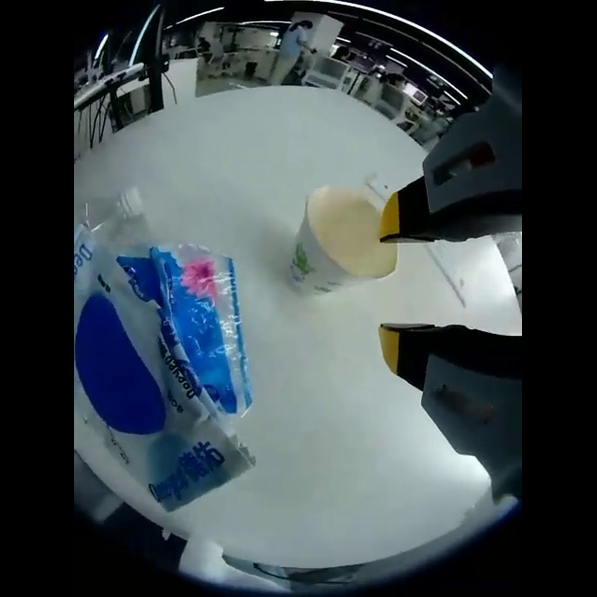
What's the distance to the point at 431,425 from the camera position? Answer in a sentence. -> It's about 17.2 cm away.
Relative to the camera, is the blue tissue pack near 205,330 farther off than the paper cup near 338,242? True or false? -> True
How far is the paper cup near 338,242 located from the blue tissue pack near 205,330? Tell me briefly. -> Close to 11.4 cm.
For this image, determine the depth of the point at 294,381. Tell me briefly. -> 15.5 cm from the camera.
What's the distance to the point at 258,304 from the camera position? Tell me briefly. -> About 16.8 cm.
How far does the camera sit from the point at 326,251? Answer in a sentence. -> Its depth is about 10.8 cm.
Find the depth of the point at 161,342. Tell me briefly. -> Around 9.5 cm.
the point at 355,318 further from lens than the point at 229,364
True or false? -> True
